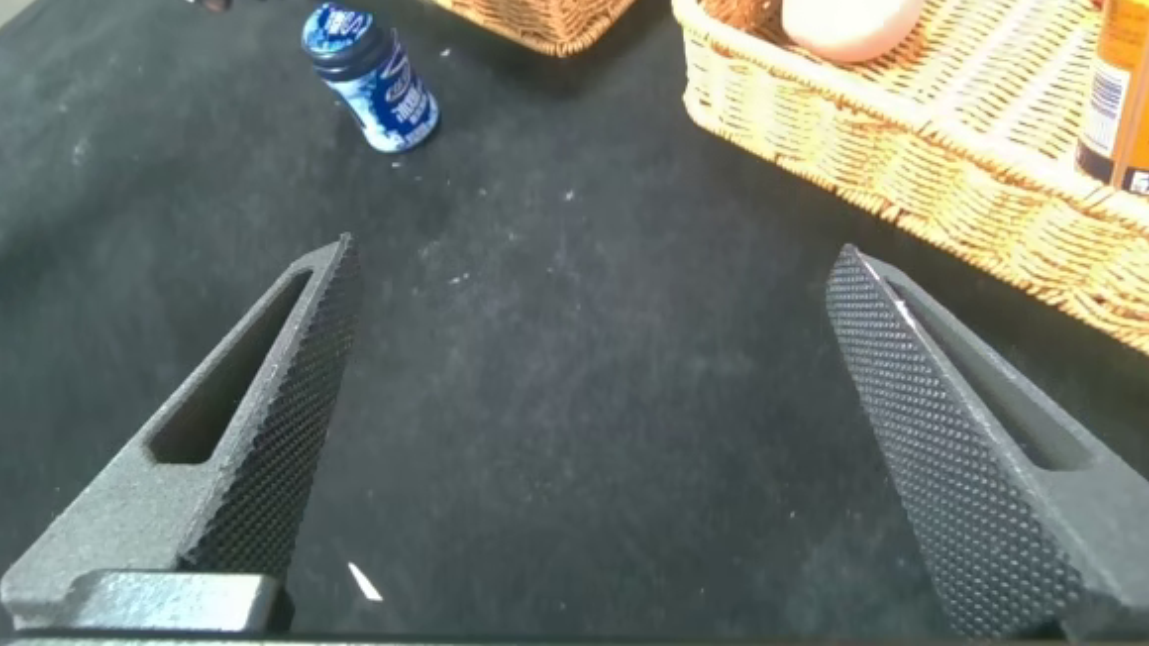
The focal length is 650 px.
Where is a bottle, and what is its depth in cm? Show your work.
Pixel: (355, 50)
Edge pixels: (340, 97), (403, 50)
Apparent size = √((403 − 340)² + (97 − 50)²) = 79 px
Physical size ≈ 4.4 cm
Distance from the camera = focal length × physical size ÷ apparent size = 650 × 4.4 ÷ 79 = 36.2 cm
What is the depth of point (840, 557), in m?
0.235
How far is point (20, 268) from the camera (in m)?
0.447
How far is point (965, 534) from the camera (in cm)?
8.8
